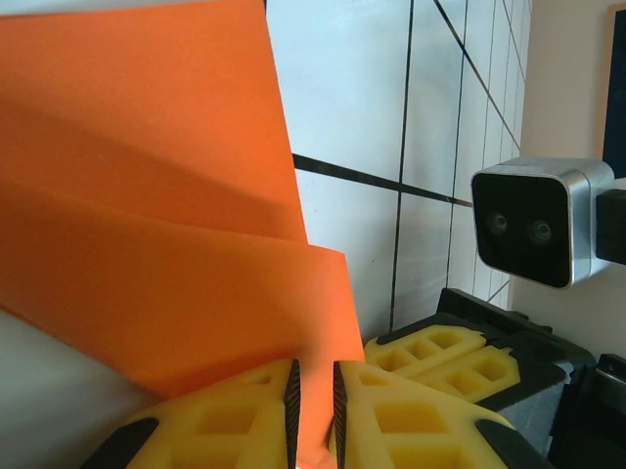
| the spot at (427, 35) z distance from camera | 0.193 m |
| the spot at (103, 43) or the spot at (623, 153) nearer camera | the spot at (103, 43) |
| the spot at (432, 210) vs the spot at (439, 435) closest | the spot at (439, 435) |
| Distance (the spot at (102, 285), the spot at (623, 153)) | 0.732 m |
